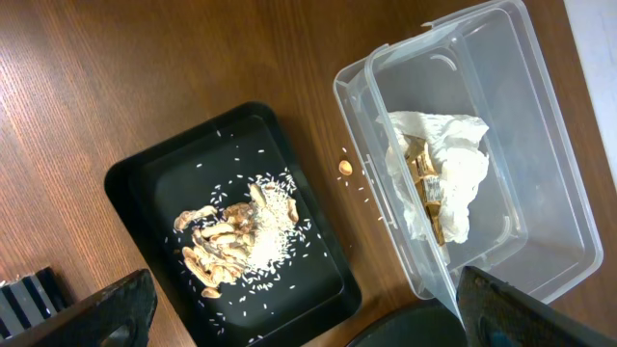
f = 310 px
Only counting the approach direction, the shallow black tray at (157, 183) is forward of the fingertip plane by 0.241 metres.
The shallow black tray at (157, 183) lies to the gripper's left.
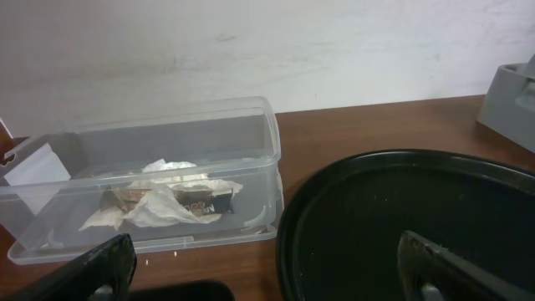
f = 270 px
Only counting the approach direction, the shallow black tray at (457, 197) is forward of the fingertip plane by 0.214 metres.
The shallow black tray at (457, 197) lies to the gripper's right.
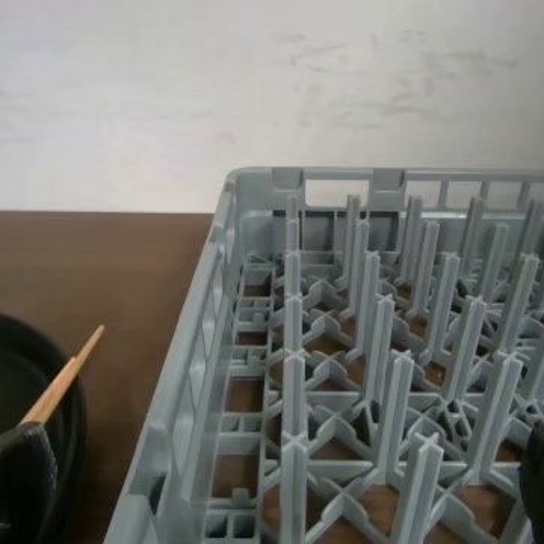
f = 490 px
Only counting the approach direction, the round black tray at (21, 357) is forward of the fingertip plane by 0.237 metres.
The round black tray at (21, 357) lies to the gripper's left.
